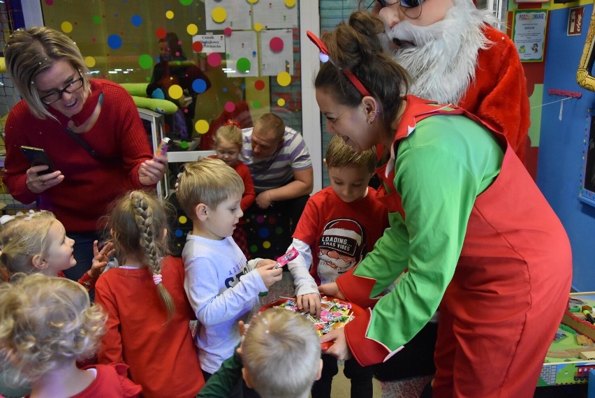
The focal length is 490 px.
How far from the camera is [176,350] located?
149 cm

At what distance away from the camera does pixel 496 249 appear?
1.22 meters

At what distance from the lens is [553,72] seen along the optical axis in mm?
3088

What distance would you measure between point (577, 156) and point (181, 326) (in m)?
2.50

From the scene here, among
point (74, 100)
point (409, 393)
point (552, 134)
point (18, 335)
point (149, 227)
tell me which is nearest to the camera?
point (18, 335)

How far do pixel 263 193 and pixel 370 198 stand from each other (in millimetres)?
1193

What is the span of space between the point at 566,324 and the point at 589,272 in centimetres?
74

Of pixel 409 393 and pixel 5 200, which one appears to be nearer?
pixel 409 393

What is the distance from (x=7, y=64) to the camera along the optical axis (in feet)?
5.56

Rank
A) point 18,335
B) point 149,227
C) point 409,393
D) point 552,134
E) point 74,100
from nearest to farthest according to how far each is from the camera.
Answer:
point 18,335
point 149,227
point 74,100
point 409,393
point 552,134

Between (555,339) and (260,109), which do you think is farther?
(260,109)

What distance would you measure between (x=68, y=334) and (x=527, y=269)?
3.67 ft

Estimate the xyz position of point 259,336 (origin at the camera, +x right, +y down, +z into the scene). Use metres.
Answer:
(-0.08, 0.29, 1.04)

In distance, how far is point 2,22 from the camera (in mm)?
3201

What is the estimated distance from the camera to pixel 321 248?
76.9 inches

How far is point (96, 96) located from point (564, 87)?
2652 millimetres

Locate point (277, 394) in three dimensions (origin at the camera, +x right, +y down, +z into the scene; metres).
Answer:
(-0.04, 0.41, 1.02)

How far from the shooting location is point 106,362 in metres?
1.41

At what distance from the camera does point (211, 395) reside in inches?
45.4

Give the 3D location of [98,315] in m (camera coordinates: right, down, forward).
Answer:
(-0.49, 0.28, 1.19)

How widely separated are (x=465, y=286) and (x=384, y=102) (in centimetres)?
55

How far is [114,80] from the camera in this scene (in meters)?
3.32

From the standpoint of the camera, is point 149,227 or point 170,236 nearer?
point 149,227
